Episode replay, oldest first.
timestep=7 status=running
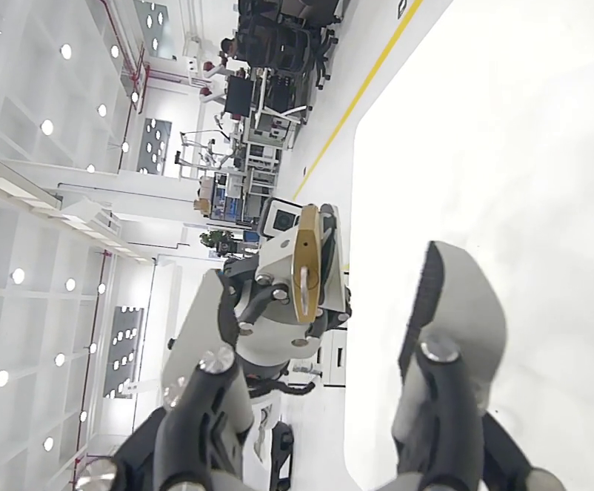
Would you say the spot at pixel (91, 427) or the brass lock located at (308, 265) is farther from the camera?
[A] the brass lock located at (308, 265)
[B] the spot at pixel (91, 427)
[B] the spot at pixel (91, 427)
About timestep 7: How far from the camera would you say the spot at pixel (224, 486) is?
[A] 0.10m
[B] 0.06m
[B] 0.06m
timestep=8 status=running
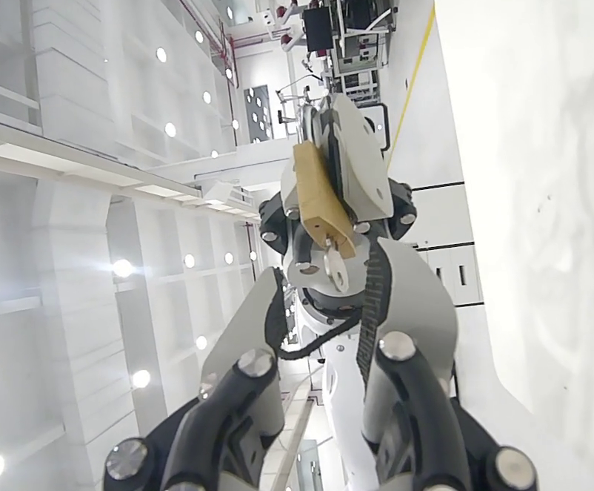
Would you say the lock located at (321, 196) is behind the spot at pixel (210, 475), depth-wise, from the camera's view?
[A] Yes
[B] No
[A] Yes
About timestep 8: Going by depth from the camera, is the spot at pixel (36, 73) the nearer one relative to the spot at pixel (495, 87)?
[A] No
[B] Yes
[A] No
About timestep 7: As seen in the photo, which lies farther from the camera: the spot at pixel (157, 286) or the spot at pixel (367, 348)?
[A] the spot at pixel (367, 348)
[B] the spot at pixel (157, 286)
[B] the spot at pixel (157, 286)
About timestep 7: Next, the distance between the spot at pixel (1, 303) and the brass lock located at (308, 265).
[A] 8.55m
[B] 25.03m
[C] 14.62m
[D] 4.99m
[D] 4.99m
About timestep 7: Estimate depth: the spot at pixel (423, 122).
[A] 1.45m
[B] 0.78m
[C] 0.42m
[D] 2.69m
[C] 0.42m
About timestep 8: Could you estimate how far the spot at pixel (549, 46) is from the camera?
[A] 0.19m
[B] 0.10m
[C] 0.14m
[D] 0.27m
[D] 0.27m
